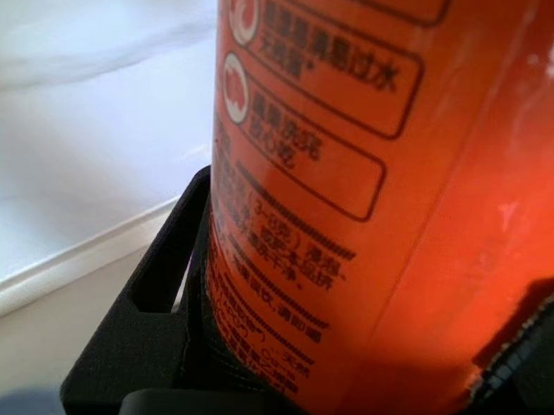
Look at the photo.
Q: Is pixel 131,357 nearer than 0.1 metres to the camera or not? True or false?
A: true
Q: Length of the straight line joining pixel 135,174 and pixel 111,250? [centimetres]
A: 12.1 centimetres
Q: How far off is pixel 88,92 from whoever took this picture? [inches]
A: 16.8 inches
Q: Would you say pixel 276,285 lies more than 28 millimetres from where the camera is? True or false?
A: true
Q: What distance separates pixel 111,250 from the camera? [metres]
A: 0.585 metres
